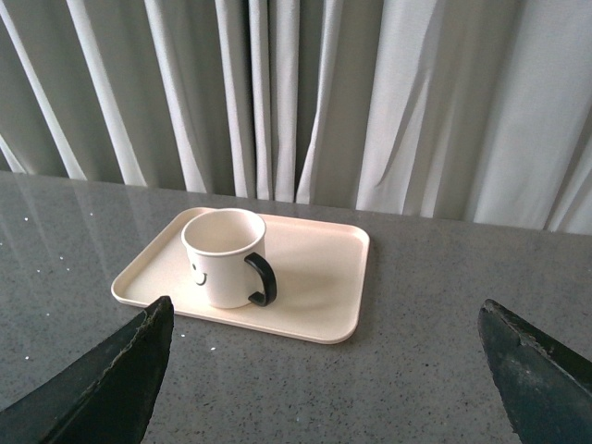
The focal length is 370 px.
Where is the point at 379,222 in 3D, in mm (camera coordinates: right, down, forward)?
(135, -6, 600)

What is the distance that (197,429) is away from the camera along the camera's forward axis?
31.3cm

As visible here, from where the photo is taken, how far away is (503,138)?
0.509 metres

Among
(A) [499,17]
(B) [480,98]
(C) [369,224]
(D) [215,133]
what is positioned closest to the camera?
(A) [499,17]

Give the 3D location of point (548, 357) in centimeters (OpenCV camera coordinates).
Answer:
(5.2, 2.7, 7.5)

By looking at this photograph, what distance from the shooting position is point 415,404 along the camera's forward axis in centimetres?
33.1

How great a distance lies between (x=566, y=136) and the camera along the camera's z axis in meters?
0.470

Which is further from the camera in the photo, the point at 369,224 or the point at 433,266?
the point at 369,224

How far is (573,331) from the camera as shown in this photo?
401mm

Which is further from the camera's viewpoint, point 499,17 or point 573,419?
point 499,17

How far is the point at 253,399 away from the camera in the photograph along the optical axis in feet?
1.106

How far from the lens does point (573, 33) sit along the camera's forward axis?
1.359 feet

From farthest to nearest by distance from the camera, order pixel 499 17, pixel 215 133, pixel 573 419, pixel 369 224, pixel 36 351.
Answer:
pixel 215 133 > pixel 369 224 > pixel 499 17 > pixel 36 351 > pixel 573 419

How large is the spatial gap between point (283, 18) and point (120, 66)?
0.964 ft

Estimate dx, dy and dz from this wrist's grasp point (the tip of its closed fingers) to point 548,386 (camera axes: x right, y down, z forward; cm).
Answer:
(4.4, 1.1, -2.5)

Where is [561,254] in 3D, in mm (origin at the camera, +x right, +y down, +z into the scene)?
(379, 41, 521)

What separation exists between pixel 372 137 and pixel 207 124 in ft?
0.937

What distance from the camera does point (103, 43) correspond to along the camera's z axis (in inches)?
22.27

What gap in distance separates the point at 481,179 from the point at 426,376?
344 mm

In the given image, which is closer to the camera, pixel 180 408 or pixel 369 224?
pixel 180 408

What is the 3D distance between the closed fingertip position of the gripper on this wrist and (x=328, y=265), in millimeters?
406

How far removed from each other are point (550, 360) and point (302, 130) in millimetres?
540

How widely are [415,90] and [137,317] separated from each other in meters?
0.479

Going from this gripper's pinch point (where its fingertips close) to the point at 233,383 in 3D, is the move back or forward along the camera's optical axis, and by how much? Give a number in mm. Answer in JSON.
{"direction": "forward", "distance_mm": 251}

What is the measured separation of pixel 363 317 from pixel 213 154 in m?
0.412

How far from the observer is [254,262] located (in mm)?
387

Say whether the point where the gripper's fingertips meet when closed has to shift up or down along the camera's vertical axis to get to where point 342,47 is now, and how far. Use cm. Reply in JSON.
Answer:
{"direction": "up", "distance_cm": 26.8}
